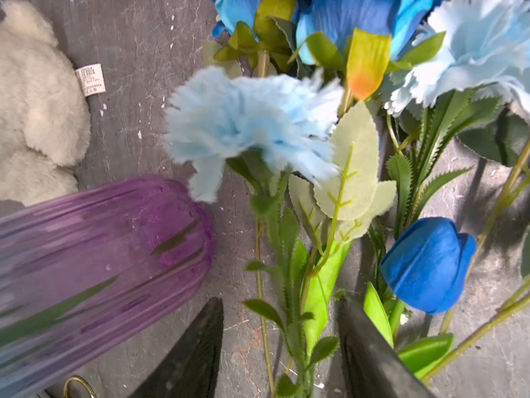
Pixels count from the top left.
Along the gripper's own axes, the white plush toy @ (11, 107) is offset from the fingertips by 216 mm left, 52 mm up and 130 mm forward.
